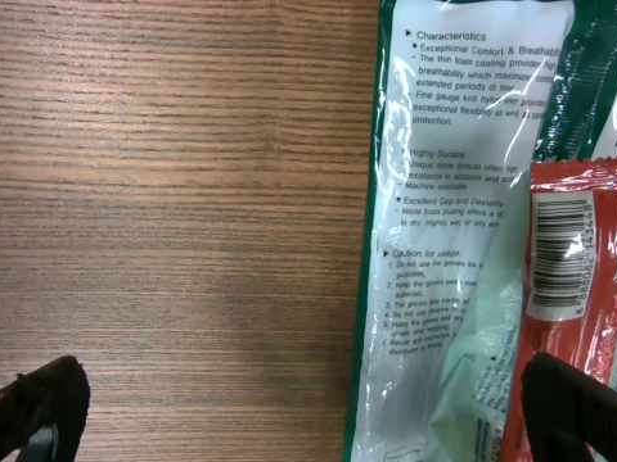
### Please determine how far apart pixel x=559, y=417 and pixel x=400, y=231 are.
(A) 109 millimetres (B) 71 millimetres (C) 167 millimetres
B

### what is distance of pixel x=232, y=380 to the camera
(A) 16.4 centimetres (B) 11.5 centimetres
A

